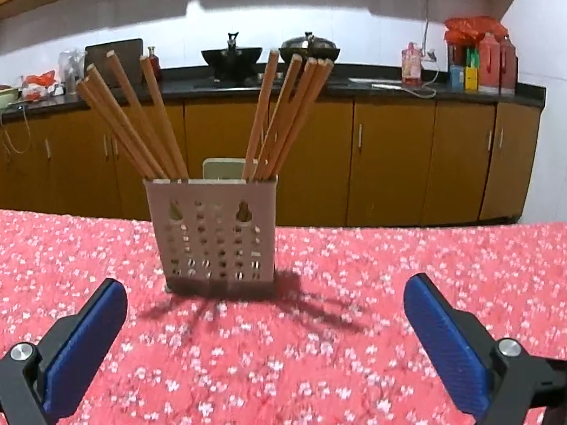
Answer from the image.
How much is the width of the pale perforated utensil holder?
12.5 cm, roughly.
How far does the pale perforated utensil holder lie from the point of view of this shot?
Somewhere near 32.6 cm.
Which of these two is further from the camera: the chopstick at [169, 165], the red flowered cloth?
Probably the chopstick.
